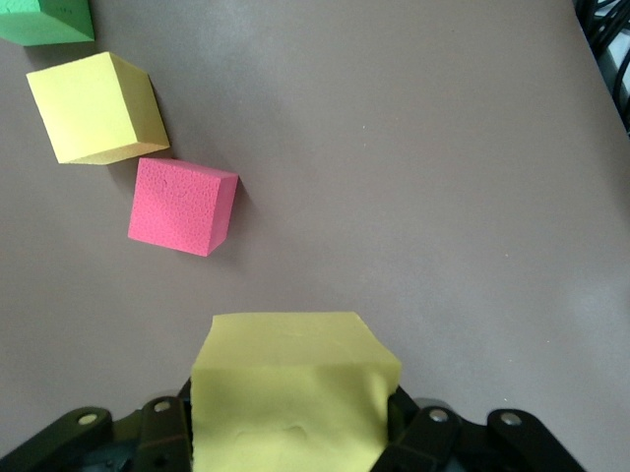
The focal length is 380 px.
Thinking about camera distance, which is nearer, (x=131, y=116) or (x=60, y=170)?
(x=131, y=116)

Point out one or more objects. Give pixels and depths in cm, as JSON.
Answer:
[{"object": "green block", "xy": [44, 20], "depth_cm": 26.3}, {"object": "red block", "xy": [182, 206], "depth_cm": 27.5}, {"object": "yellow block", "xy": [290, 388], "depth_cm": 11.3}]

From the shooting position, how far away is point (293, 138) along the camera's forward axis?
1.067 feet

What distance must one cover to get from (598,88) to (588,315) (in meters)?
0.206

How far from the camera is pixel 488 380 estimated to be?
37.5cm

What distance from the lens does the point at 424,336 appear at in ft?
1.197

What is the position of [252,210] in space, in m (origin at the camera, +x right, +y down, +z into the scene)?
(-0.058, -0.026, 0.338)

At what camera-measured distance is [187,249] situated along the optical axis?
28.2 centimetres

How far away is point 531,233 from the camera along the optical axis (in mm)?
345

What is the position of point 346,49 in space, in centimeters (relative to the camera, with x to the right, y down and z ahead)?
(2.3, -15.6, 31.1)

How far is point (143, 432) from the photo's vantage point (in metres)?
0.098

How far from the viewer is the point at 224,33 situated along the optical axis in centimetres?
30.8

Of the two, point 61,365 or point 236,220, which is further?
point 61,365

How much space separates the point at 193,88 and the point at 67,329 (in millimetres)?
254

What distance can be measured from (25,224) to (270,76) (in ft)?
0.834

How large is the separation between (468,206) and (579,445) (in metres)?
0.284

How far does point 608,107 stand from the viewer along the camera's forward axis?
323 millimetres

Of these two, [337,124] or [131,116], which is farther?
[337,124]
